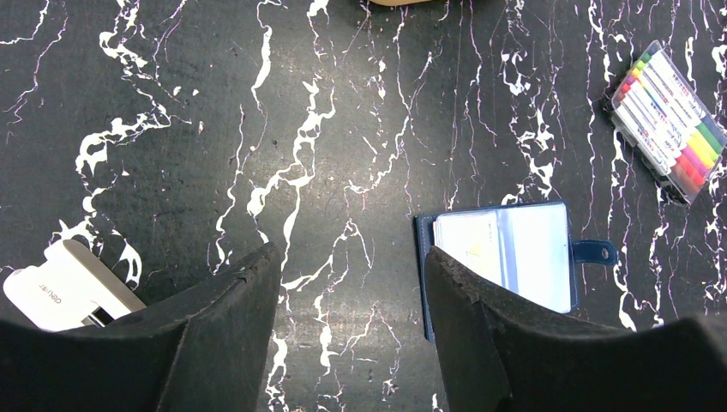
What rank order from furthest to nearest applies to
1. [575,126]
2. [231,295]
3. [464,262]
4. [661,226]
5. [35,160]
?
1. [661,226]
2. [575,126]
3. [464,262]
4. [35,160]
5. [231,295]

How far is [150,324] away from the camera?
0.071 m

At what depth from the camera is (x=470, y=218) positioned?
0.304m

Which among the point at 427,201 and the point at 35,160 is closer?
the point at 35,160

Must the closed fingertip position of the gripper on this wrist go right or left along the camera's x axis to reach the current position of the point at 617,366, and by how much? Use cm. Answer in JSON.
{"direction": "right", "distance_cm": 3.4}

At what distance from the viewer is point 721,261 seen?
1.366 ft

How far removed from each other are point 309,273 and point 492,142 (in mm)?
196

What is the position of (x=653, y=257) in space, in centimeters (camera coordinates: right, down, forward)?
(31.1, 5.0, 38.4)

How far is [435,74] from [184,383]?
303 mm

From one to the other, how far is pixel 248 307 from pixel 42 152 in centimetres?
21.2

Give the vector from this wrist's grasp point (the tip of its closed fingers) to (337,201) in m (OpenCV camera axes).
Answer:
(-0.012, -0.024, 0.132)

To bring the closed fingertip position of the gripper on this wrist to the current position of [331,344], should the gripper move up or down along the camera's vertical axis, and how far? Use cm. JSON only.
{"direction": "down", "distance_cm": 8.2}

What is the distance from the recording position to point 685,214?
0.403 m

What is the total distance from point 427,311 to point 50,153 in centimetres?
28.2

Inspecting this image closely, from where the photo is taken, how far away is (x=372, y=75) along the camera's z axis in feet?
0.971

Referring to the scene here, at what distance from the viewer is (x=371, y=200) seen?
11.43 inches

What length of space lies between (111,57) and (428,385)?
12.99 inches

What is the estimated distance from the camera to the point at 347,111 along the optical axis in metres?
0.288

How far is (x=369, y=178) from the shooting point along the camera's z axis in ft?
0.954

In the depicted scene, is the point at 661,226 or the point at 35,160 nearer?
the point at 35,160

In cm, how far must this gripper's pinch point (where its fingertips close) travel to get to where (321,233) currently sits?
13.0

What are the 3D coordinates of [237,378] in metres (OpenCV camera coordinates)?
(-0.031, 0.044, 0.096)

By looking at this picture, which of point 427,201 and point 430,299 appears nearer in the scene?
point 430,299

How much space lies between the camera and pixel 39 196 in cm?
22.4

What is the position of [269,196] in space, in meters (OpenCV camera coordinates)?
(-0.063, -0.010, 0.266)

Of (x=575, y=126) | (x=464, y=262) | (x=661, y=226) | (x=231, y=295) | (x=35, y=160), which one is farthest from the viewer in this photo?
(x=661, y=226)

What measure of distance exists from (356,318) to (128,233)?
16.8cm
